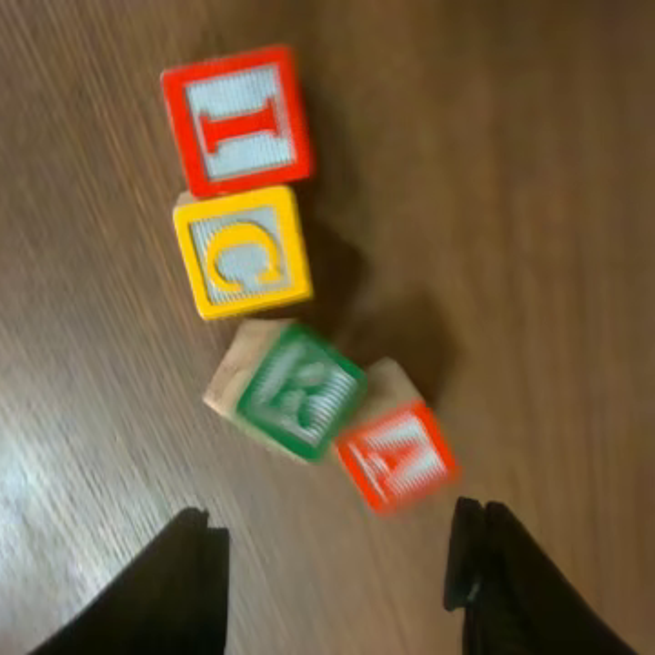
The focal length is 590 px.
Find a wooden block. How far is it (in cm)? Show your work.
Location: (392, 446)
Opposite edges: (343, 459), (429, 413)
Span in the image = √((429 − 343)² + (459 − 413)²) = 98 px
Actual span ≈ 2.9 cm
Depth = focal length × actual span / span in the image = 590 × 2.9 / 98 = 17.5 cm
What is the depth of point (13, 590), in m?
0.211
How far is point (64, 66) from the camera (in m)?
0.157
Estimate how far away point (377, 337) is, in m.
0.196
